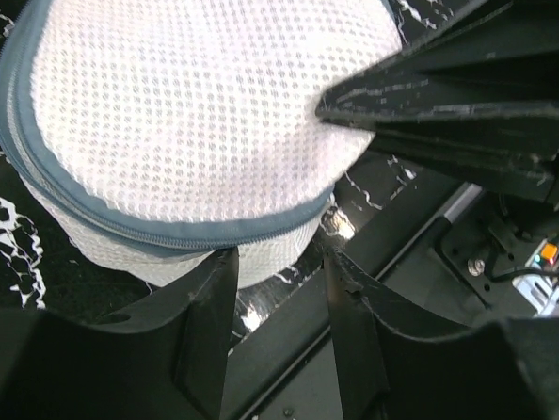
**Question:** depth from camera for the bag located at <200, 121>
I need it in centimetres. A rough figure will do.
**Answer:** 14 centimetres

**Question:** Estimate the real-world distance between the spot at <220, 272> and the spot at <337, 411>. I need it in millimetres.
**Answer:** 198 millimetres

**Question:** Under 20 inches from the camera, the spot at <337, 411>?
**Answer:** Yes

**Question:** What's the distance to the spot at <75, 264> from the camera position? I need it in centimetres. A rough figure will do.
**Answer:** 25 centimetres

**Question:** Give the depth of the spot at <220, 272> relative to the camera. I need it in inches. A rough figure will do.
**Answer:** 5 inches

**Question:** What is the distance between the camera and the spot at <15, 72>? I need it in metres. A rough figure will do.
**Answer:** 0.13 metres

